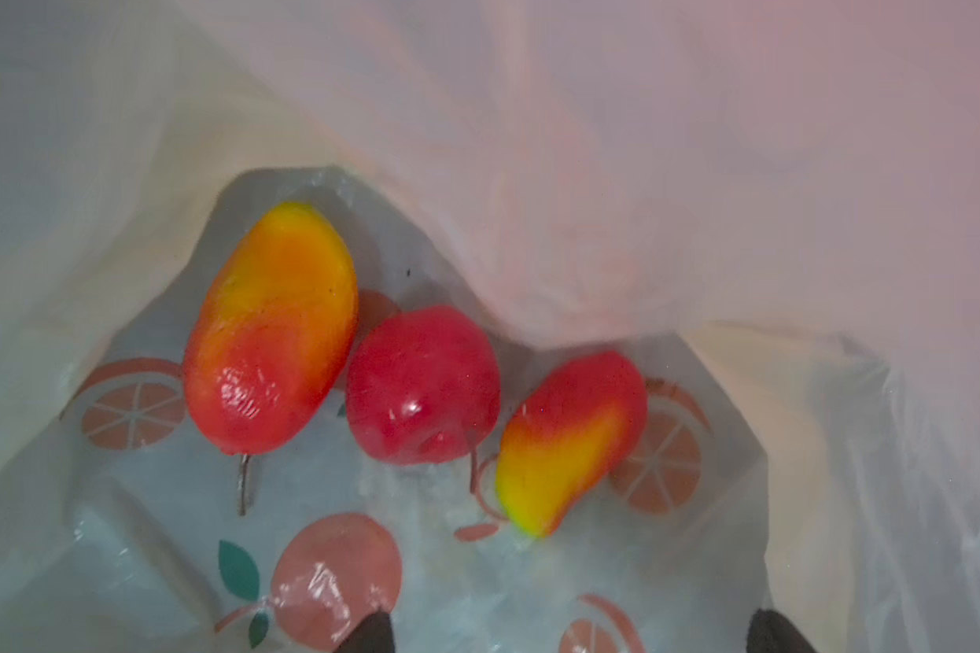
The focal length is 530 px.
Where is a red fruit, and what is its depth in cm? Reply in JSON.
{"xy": [424, 386], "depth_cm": 20.0}
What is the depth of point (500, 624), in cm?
22.3
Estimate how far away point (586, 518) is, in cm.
24.8
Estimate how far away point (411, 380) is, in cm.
20.0
